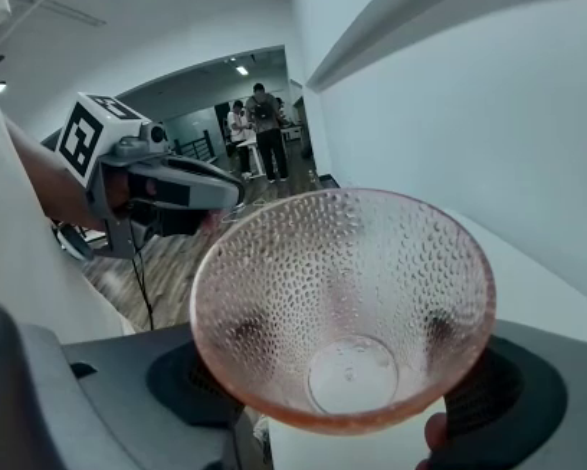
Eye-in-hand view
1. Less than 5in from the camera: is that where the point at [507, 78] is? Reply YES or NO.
NO
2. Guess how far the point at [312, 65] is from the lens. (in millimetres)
1825
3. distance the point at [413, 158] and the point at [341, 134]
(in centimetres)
145.3
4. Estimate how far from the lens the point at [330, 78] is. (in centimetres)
191.8
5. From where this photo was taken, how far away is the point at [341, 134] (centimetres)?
209.3
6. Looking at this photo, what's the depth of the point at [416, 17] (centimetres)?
46.0
